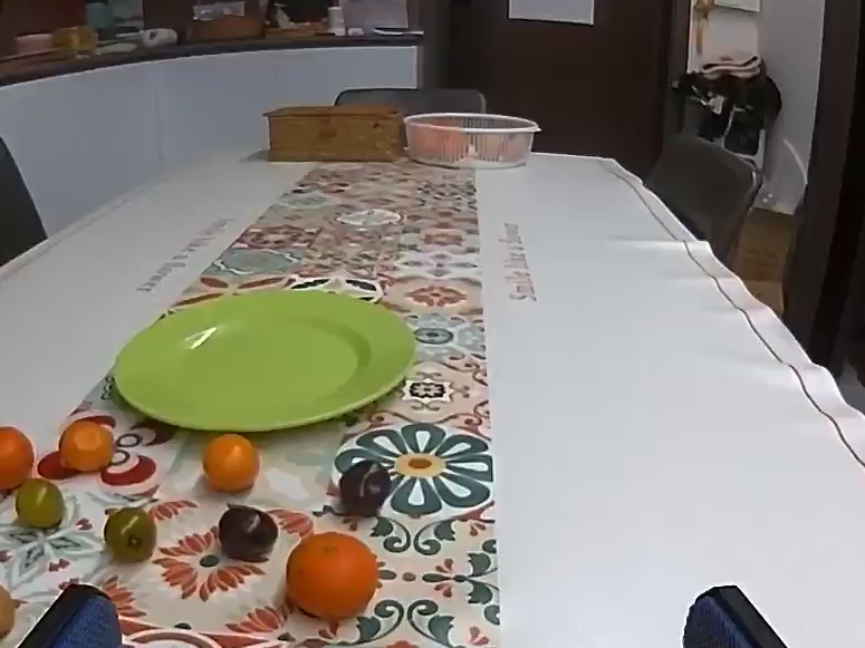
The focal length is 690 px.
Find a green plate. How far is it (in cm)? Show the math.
Location: (259, 359)
Endpoints: (114, 380), (414, 343)
Size in the image = sqrt((414 - 114)**2 + (380 - 343)**2) = 302 px
True size ~ 21.6 cm
Depth = focal length * true size / size in the image = 690 * 21.6 / 302 = 49.4 cm
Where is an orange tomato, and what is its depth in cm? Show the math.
Location: (334, 571)
Endpoints: (286, 577), (377, 577)
Size in the image = 377 - 286 = 91 px
True size ~ 4.0 cm
Depth = focal length * true size / size in the image = 690 * 4.0 / 91 = 30.3 cm
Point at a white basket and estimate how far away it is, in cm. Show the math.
Location: (439, 138)
Endpoints: (406, 140), (532, 140)
Size in the image = 532 - 406 = 126 px
True size ~ 23.7 cm
Depth = focal length * true size / size in the image = 690 * 23.7 / 126 = 129.8 cm
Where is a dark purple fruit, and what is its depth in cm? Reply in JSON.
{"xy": [247, 531], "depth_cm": 32.0}
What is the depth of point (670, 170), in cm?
102.9
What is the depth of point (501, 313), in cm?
60.1
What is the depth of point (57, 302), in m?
0.640
